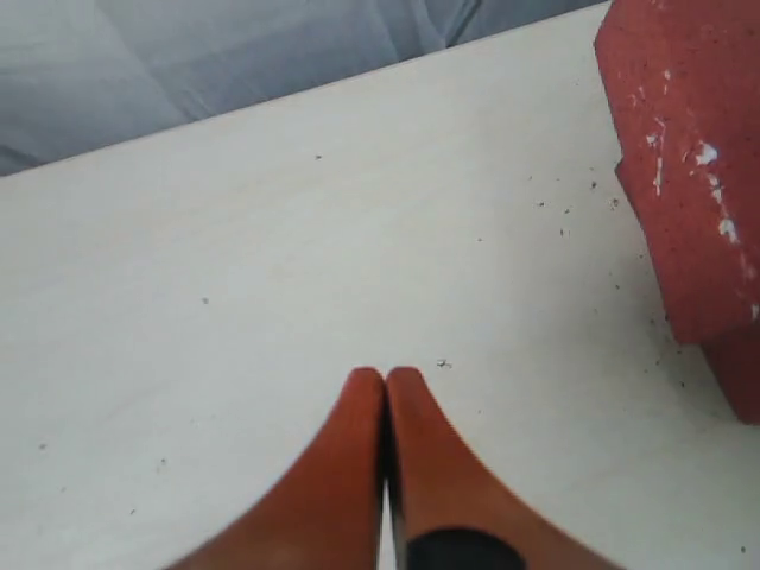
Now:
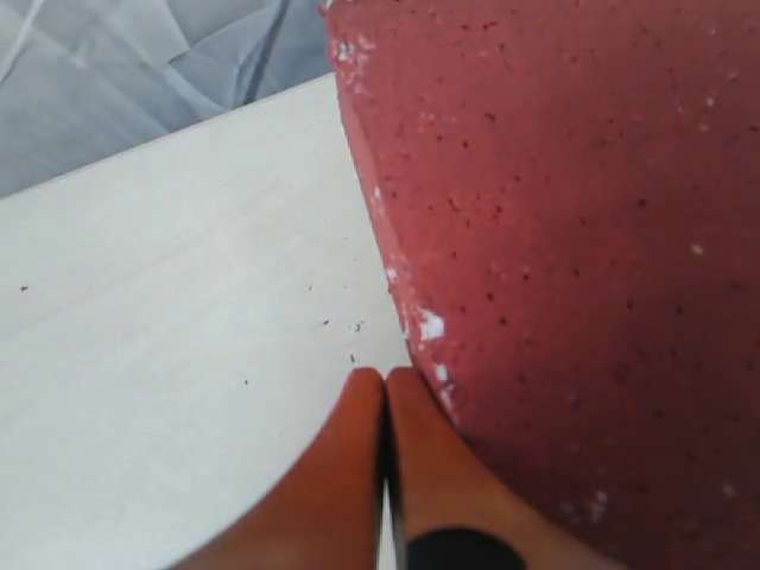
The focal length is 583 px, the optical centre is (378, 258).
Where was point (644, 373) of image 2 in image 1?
out of view
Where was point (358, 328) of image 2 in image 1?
[567, 210]
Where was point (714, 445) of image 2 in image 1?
out of view
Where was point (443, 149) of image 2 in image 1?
[738, 40]
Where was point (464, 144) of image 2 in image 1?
[753, 38]
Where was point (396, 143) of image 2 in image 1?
[704, 33]
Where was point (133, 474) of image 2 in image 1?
[394, 296]
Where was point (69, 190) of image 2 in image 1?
[342, 88]
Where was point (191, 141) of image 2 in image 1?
[436, 58]
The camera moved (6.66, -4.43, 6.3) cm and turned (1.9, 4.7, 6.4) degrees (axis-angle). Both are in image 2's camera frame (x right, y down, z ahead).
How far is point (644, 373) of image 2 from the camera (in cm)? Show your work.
Same point in image 1: out of view, so can't triangulate
Estimated depth: about 9.6 cm
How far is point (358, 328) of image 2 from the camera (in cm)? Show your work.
Same point in image 1: (567, 210)
Lens distortion: small
Corrected for the turn = (567, 210) rotated by (-1.9, -4.7, -6.4) degrees = (510, 213)
Disparity in x = 510 - 358 = 152 px
Pixels from centre = 510 - 378 = 132 px
Depth = (focal length * move right - pixels from centre * move ahead) / disparity = (583 * 6.66 - 132 * 6.3) / 152 = (3882.78 - 831.6) / 152 = 3051.18 / 152 = 20.1 cm
